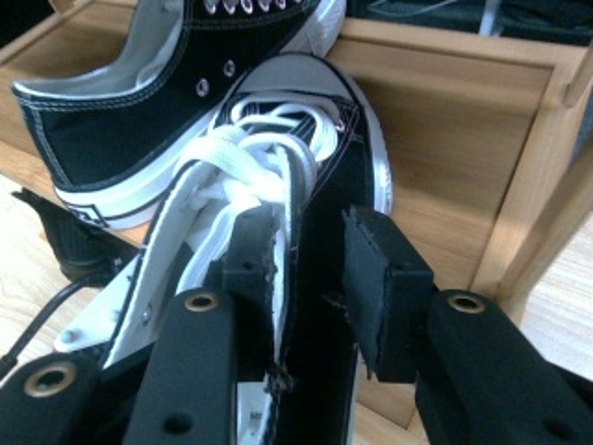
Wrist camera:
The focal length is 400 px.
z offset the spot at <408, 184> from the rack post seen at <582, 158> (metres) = 0.11
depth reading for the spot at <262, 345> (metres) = 0.08
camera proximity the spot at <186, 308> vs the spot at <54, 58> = spot at <186, 308>
